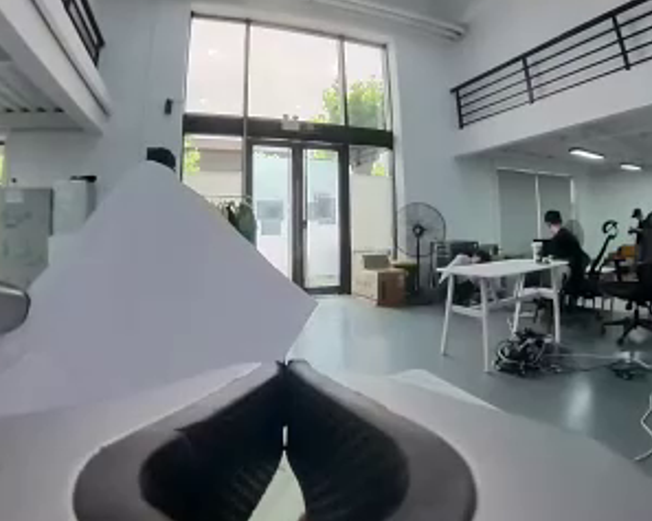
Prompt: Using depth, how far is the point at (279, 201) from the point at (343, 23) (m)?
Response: 3.414 m

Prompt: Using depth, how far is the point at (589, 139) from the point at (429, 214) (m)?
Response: 3.277 m

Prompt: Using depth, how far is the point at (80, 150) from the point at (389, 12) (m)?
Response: 5.668 m

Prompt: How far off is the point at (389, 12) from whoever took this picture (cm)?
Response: The depth is 495.1 cm.

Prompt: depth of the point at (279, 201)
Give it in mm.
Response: Its depth is about 5221 mm.

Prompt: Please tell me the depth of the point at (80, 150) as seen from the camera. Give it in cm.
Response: I'd estimate 365.7 cm.

